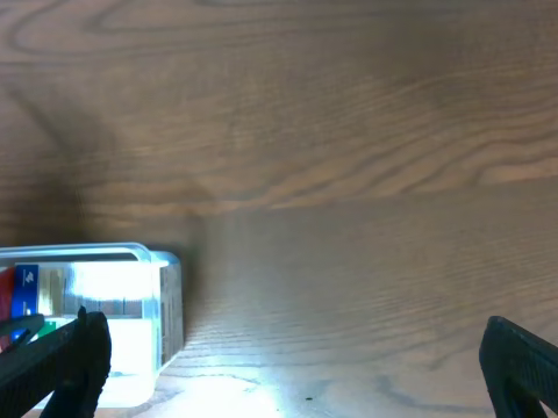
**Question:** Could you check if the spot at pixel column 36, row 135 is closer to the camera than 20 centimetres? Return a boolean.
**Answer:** false

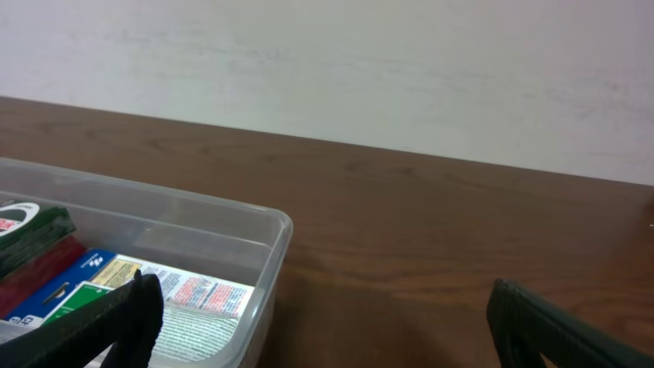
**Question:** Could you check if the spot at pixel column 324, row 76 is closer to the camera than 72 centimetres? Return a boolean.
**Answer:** true

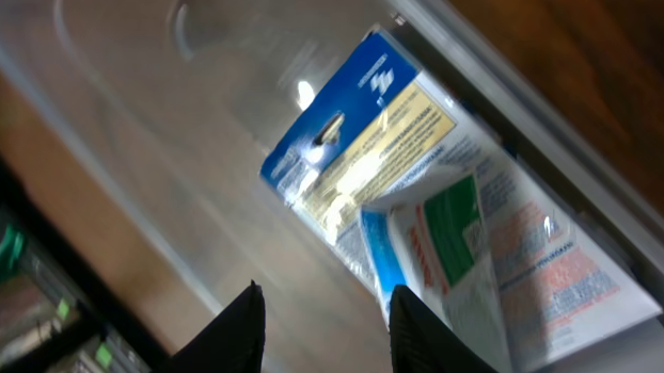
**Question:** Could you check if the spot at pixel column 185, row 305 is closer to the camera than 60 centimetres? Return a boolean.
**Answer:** true

